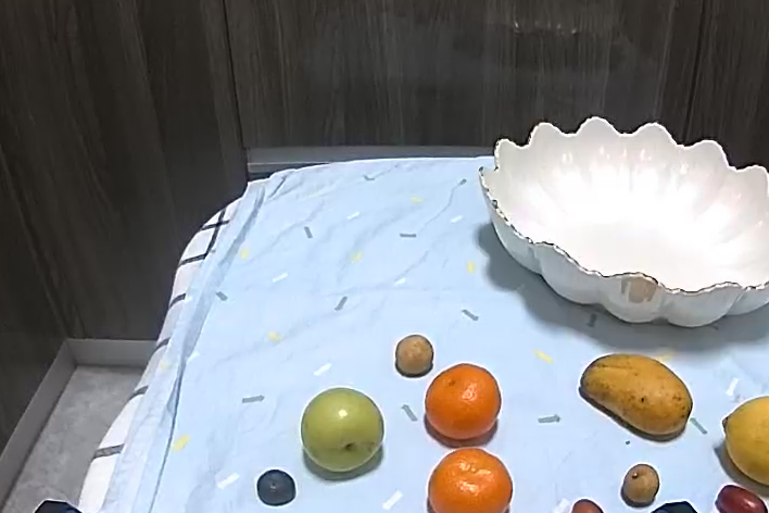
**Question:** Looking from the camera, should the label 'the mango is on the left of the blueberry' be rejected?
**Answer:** yes

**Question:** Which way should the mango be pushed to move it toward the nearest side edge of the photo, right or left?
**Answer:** right

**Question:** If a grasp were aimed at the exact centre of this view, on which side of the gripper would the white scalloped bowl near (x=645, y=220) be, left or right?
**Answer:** right

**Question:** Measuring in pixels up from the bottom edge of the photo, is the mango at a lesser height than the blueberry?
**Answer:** no

